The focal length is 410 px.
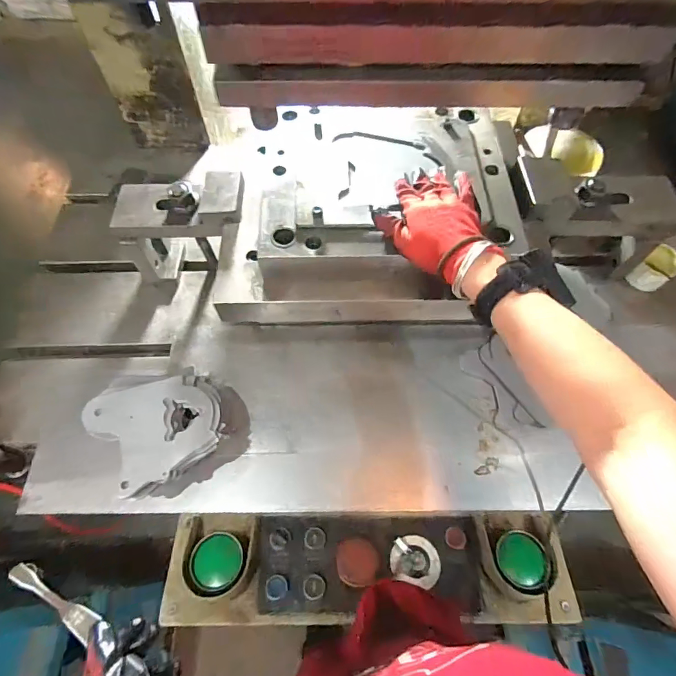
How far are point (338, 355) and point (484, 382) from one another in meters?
0.218

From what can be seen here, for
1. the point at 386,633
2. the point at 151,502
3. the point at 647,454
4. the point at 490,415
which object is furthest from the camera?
the point at 490,415

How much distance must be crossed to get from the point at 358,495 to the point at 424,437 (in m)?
0.120

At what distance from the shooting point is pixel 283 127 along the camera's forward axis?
576mm

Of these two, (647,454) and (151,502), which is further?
(151,502)

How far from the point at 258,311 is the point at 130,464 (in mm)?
230

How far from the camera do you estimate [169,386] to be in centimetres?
51.5

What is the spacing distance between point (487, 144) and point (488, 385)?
0.336 meters

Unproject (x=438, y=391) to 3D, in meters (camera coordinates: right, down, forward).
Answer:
(0.148, 0.079, 0.606)

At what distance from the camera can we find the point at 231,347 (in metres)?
0.634

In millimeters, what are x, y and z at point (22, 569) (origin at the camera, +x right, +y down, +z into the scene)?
(-344, 253, 451)

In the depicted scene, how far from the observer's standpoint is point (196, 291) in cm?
68.4

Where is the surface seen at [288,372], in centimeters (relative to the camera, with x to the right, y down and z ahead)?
(-7.4, 5.2, 62.3)

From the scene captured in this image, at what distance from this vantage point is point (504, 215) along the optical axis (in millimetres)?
519

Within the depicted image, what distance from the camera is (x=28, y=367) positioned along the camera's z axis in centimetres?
59.1

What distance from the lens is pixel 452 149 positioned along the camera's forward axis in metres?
0.551

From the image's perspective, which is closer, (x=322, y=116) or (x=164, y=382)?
(x=164, y=382)

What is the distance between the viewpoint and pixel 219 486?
1.795 feet

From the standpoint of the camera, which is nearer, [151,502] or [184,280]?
[151,502]

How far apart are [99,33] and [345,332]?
1.974ft

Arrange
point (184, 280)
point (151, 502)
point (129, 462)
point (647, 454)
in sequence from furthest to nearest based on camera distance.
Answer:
point (184, 280)
point (151, 502)
point (129, 462)
point (647, 454)

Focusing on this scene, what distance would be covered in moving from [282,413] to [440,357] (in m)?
0.250

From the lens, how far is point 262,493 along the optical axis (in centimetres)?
55.4
